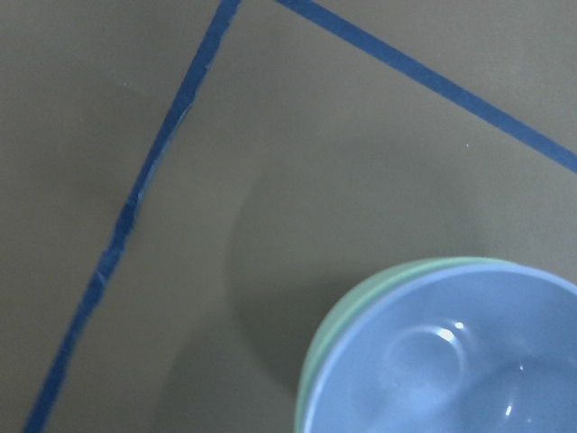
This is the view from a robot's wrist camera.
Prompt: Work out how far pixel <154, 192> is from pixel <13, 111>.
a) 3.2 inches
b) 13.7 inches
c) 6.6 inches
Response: a) 3.2 inches

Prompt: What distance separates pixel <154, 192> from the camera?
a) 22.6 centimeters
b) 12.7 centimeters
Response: a) 22.6 centimeters

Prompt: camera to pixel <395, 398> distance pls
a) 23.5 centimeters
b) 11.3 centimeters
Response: a) 23.5 centimeters

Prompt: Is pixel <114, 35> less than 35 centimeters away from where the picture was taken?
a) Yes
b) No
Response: a) Yes

